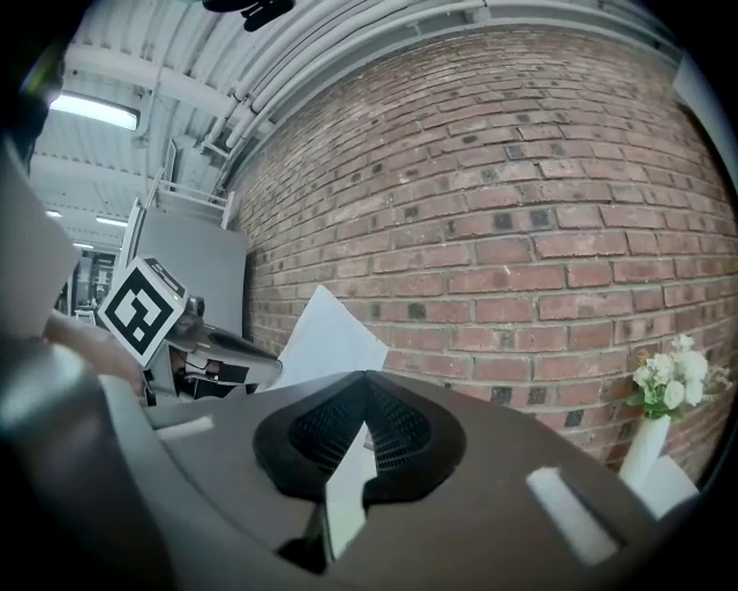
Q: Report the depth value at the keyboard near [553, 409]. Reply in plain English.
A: I can't find the keyboard in this picture.
Q: Along the viewing direction, how far away is the paper near [331, 338]? Reply in plain English.
A: Estimated at 8.4 inches.
